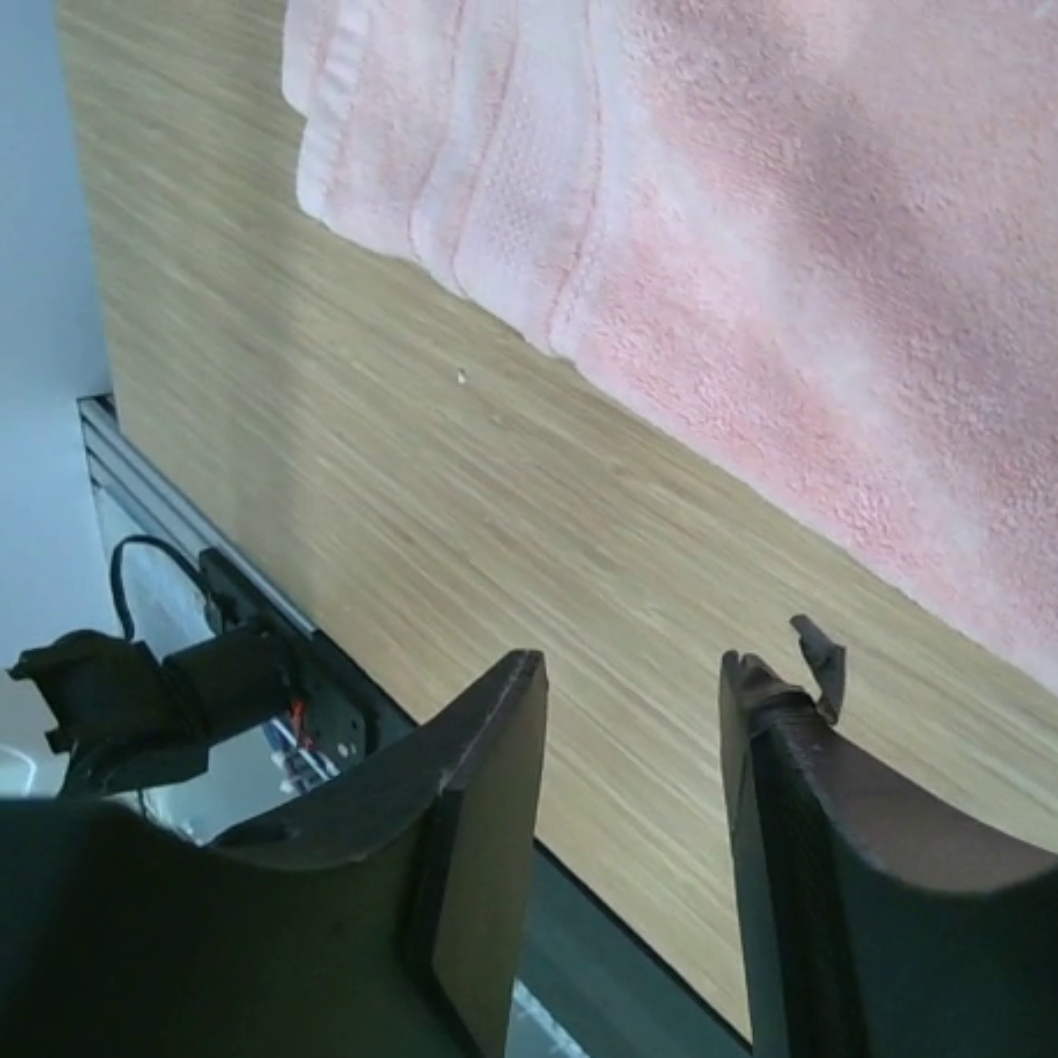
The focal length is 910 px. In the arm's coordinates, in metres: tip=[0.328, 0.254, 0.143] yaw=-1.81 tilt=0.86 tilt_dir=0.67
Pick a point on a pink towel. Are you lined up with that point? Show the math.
Pink towel: pixel (1005, 283)
Going straight down, the gripper lands at: (921, 510)
Error right in the picture ≈ 0.012 m
Error up in the picture ≈ 0.054 m
Picture right, in the arm's axes = (cos(yaw), sin(yaw)) = (cos(-1.81), sin(-1.81)) = (-0.237, -0.972)
Picture up, in the arm's axes = (-sin(yaw), cos(yaw)) = (0.972, -0.237)
Move = error right × picture right + error up × picture up = 0.012 × (-0.237, -0.972) + 0.054 × (0.972, -0.237) = (0.050, -0.024) m
Goal = tip + move = (0.328, 0.254) + (0.050, -0.024) = (0.378, 0.230) m
Distance to move = √(0.050² + (-0.024)²) = 0.055 m
Lined up (within 0.02 m)? 0.055 ≥ 0.02, so no
